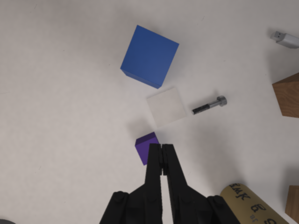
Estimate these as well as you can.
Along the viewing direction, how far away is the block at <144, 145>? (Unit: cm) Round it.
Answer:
18 cm
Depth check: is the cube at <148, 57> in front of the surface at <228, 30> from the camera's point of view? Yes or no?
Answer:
yes
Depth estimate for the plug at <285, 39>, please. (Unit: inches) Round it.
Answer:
7 in
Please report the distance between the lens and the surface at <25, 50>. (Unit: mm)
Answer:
187 mm
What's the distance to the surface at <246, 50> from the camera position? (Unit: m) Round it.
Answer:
0.19 m
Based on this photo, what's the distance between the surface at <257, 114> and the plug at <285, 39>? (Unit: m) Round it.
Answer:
0.10 m
